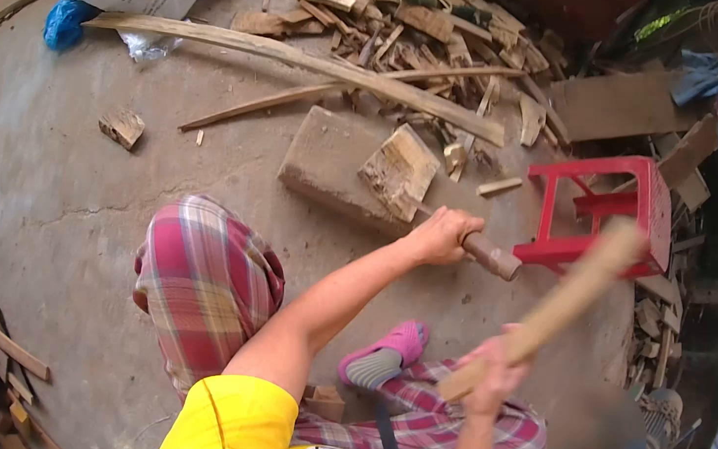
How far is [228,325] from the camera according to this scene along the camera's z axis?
0.245 m

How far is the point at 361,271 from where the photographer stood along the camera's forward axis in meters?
0.372

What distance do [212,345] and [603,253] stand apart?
0.387 m

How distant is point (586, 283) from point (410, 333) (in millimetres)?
501

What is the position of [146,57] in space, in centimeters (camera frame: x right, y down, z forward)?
(-57.0, -42.8, 55.7)

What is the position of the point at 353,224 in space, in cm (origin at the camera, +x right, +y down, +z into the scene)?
(-1.2, -0.1, 70.1)

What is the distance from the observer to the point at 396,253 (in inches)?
16.13

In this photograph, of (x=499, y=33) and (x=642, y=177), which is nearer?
(x=642, y=177)

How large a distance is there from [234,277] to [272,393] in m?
0.104

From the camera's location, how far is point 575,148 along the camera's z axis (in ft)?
3.656

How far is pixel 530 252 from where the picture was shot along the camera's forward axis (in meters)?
0.805

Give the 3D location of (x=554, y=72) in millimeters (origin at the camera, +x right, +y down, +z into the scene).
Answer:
(898, -688, 1043)

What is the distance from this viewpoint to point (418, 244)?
423mm

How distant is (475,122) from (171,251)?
2.520 feet

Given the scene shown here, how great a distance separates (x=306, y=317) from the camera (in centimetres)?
31.2

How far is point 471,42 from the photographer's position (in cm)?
88.0

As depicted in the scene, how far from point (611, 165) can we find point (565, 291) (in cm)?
66.9

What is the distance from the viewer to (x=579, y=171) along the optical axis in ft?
2.419

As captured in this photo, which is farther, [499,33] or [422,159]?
[499,33]

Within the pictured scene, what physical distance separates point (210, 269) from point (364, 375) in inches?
19.77

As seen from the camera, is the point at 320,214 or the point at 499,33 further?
the point at 499,33
